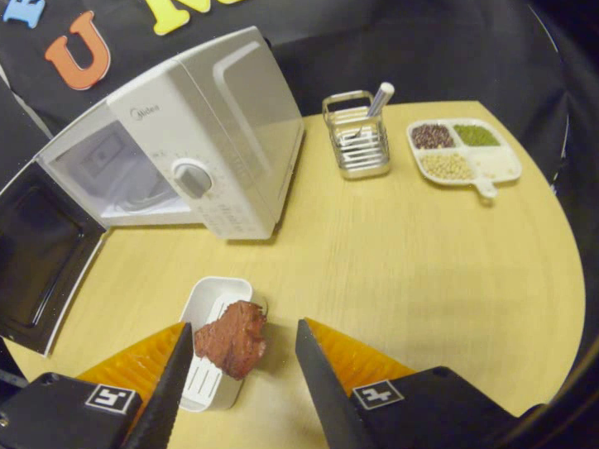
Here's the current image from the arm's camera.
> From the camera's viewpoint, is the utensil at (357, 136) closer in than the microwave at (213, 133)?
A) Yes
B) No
B
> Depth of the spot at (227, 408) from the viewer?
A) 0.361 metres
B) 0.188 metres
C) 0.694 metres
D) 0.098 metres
B
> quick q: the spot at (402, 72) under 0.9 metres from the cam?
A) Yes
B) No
A
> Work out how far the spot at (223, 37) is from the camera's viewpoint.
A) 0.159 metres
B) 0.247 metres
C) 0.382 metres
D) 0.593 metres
B
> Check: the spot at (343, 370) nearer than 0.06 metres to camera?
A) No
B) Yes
A
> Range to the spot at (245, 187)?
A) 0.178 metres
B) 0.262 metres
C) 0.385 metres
B
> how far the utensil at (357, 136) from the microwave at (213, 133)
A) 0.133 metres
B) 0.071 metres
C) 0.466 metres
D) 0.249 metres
D
